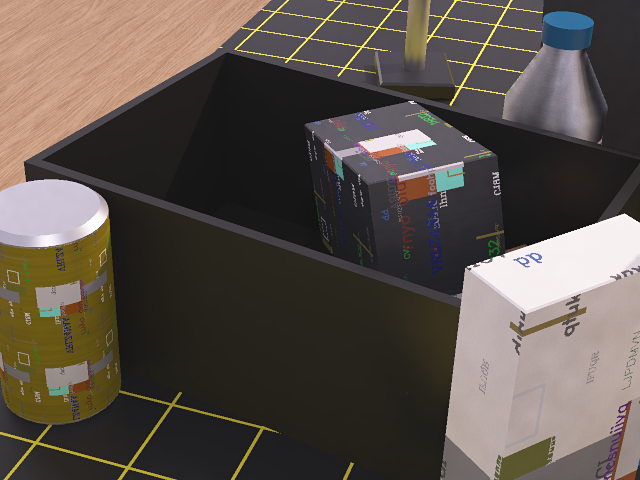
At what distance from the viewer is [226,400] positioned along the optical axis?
64.4 centimetres

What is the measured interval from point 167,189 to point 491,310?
14.07 inches

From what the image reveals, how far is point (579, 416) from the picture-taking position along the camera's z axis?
493mm

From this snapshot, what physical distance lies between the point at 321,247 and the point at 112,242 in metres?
0.198

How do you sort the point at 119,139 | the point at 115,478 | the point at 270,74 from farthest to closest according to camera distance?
1. the point at 270,74
2. the point at 119,139
3. the point at 115,478

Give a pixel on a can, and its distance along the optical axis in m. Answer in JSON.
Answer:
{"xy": [57, 303], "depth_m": 0.588}

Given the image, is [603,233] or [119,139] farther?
[119,139]

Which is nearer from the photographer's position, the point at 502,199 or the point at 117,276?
the point at 117,276

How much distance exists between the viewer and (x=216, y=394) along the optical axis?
0.646 meters

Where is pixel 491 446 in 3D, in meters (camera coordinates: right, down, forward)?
(0.072, 0.086, 0.481)

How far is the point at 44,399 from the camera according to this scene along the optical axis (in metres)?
0.619

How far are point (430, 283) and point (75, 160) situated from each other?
221 mm

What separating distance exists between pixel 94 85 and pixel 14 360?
99.16 inches

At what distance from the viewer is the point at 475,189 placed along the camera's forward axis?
0.594 m

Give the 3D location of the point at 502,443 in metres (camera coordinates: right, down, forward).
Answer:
(0.075, 0.084, 0.474)

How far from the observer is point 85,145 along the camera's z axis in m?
0.673

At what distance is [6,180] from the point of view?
2596 millimetres

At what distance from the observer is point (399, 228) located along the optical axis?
59.0cm
